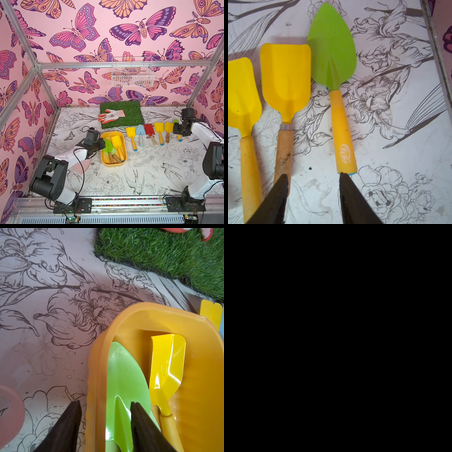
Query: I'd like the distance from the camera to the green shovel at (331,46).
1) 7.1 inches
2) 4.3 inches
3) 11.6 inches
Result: 1
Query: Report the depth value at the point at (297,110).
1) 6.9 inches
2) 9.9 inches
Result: 1
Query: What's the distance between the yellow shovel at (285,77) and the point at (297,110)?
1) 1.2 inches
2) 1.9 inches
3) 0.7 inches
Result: 2
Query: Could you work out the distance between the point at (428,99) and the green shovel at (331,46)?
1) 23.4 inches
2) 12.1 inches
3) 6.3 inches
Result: 3
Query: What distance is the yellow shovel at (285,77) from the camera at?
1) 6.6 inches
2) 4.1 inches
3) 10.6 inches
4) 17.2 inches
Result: 1
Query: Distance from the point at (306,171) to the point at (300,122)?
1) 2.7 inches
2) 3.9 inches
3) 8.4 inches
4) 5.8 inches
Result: 1
